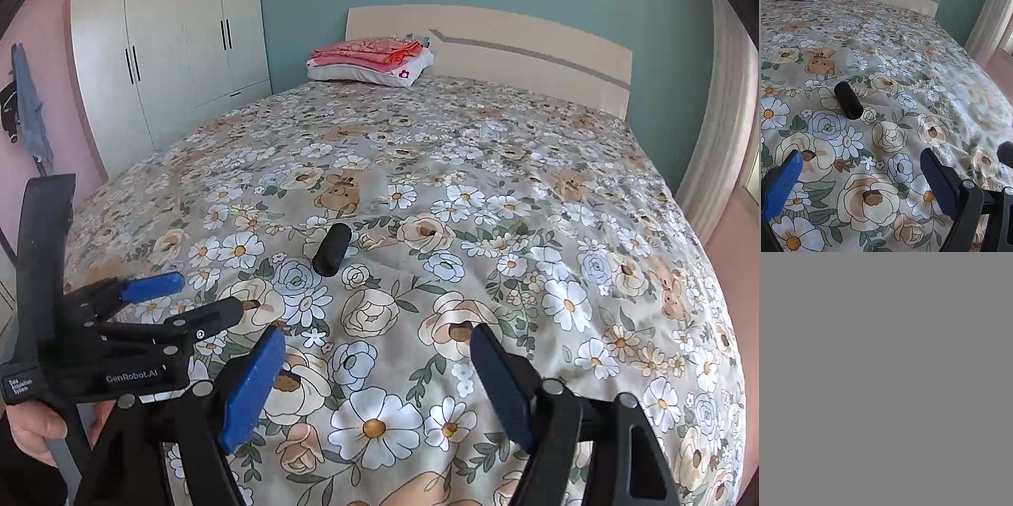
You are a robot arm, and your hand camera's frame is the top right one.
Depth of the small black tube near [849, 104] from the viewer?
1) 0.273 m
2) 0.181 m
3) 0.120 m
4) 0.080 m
1
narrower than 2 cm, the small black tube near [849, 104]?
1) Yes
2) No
2
